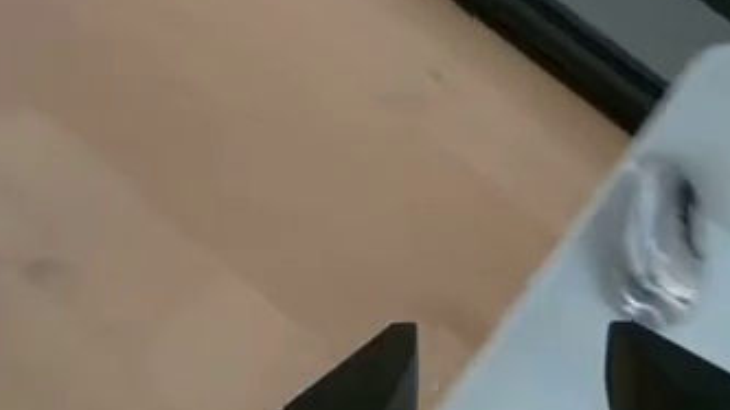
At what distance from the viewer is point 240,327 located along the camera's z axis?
10.01 inches

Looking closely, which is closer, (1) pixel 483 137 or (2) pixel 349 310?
(2) pixel 349 310

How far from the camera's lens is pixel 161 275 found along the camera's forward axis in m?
0.260

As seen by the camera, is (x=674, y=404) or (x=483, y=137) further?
(x=483, y=137)

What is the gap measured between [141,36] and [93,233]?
0.087 metres

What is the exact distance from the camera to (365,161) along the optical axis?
28.7 centimetres

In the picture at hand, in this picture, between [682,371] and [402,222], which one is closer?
[682,371]

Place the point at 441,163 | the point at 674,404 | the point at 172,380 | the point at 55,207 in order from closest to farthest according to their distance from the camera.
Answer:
the point at 674,404, the point at 172,380, the point at 55,207, the point at 441,163

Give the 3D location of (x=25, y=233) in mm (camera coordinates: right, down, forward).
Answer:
(-118, 10, 262)

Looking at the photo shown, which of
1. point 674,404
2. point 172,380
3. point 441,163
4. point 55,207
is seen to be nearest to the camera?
point 674,404

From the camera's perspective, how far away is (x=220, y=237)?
0.267m

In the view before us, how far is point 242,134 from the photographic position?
0.938 ft

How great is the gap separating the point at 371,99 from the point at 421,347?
10.6 cm

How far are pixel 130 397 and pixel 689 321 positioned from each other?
0.204 m

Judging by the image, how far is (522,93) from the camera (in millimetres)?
308

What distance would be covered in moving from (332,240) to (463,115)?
0.080m

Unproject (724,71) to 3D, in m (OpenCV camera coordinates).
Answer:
(0.121, -0.045, 0.229)

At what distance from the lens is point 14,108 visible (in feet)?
0.923

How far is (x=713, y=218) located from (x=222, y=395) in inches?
7.80

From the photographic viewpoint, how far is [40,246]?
0.260 meters

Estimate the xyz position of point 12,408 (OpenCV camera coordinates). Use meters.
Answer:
(-0.112, 0.065, 0.237)

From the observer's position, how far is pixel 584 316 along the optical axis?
0.261 meters

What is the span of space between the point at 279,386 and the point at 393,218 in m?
0.076
